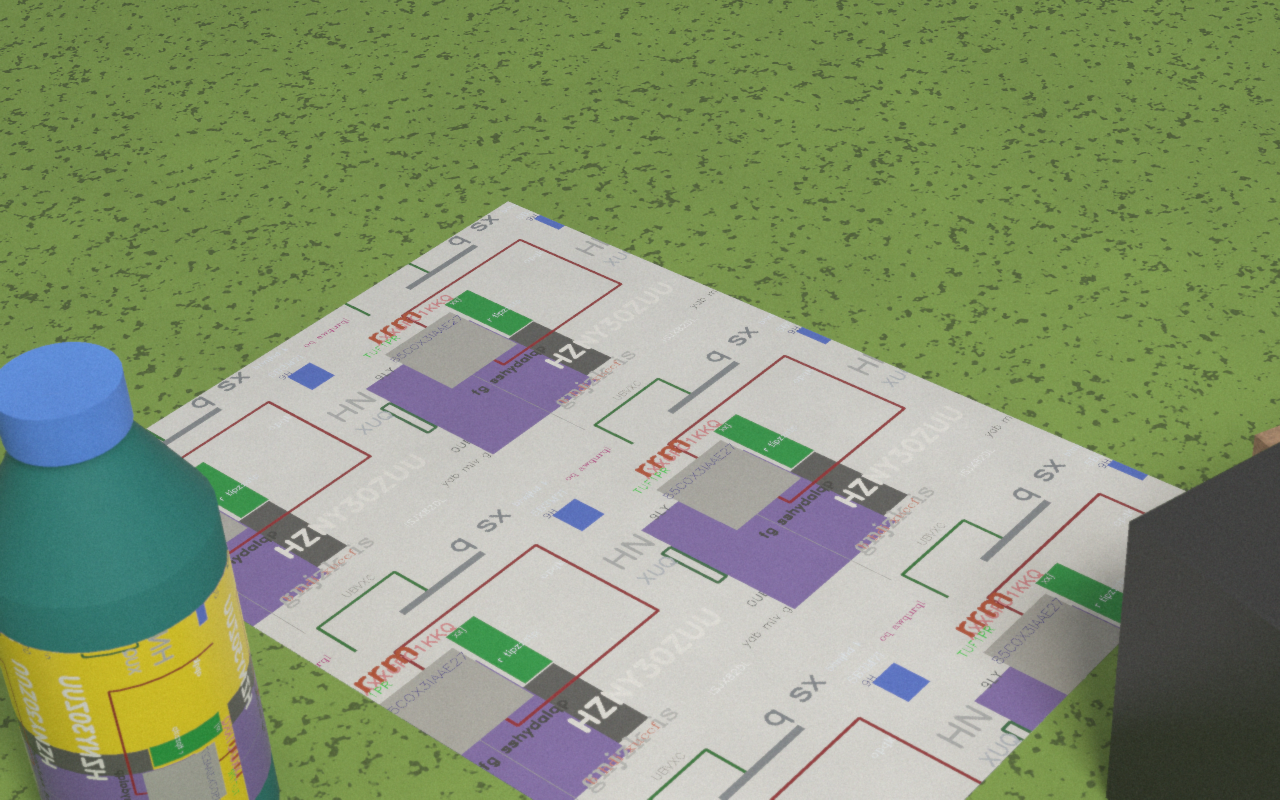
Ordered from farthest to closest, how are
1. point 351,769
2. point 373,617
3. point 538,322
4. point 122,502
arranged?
point 538,322 → point 373,617 → point 351,769 → point 122,502

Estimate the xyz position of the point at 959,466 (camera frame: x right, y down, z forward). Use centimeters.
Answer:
(9.7, 2.0, 70.8)

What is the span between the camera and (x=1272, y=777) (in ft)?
1.74

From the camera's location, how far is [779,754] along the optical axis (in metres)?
0.62

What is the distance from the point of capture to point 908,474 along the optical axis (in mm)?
706

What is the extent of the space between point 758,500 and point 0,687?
0.23 metres

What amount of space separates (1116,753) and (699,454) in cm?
18.4

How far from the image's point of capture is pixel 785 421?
73.1 centimetres

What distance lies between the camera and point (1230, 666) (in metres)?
0.53

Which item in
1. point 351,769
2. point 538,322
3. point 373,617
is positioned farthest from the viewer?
point 538,322

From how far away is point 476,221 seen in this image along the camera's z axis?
0.84 metres

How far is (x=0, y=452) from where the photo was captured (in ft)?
2.44

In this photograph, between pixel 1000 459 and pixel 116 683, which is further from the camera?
pixel 1000 459

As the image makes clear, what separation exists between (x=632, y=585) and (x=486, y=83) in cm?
30.8

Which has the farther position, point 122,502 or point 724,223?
point 724,223

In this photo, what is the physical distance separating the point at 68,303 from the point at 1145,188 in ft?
1.24

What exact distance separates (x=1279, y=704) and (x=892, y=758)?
12.3 centimetres

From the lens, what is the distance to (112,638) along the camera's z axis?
0.54 metres

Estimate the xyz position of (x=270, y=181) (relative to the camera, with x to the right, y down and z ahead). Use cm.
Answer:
(-13.7, -8.1, 86.8)

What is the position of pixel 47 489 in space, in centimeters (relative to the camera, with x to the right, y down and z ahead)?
(-13.4, 2.0, 52.9)

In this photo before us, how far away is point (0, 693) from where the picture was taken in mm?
653

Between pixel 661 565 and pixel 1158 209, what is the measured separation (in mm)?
250

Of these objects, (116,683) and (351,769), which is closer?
(116,683)
